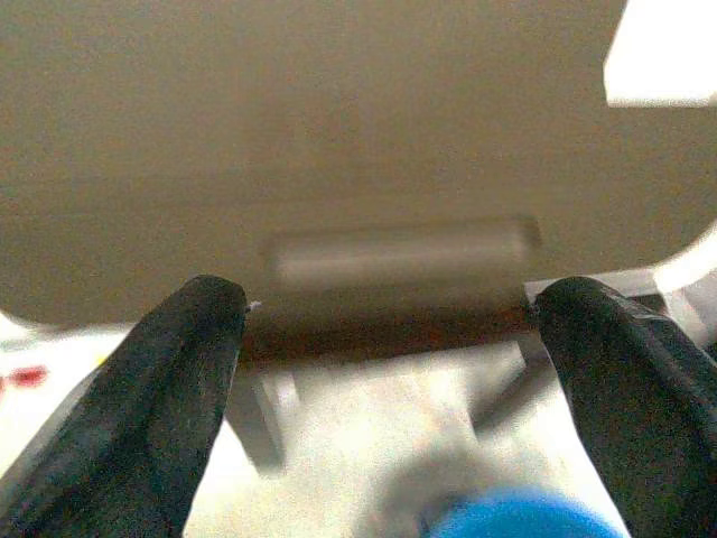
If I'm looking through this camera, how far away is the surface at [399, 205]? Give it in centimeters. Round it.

The camera is 20 centimeters from the surface at [399, 205].

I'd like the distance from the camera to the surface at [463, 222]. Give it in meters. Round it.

I'd say 0.21 meters.

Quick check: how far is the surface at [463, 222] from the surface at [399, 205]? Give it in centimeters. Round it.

Looks like 3 centimeters.

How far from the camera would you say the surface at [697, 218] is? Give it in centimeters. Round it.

The camera is 23 centimeters from the surface at [697, 218].

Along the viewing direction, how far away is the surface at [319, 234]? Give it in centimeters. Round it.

Depth: 20 centimeters.

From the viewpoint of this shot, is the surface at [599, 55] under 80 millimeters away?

nope

